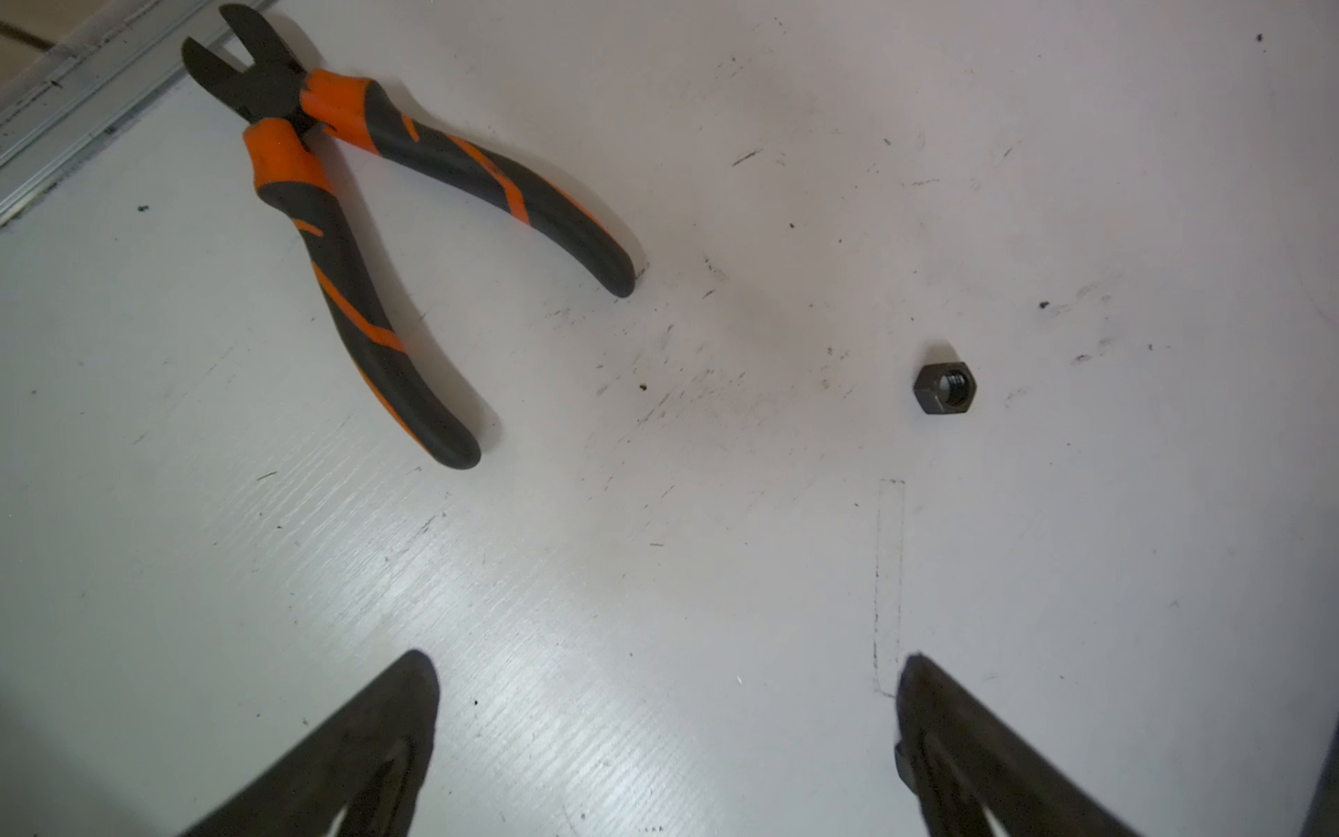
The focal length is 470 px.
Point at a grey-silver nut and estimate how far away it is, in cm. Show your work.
Location: (946, 385)
Opposite edges: (944, 363), (944, 413)
Size in the image = 413 - 363 = 50 px
Real size ≈ 2.0 cm
Depth = focal length * real size / size in the image = 470 * 2.0 / 50 = 18.8 cm
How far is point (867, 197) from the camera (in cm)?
20.2
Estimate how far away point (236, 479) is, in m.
0.16
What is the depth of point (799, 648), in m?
0.20
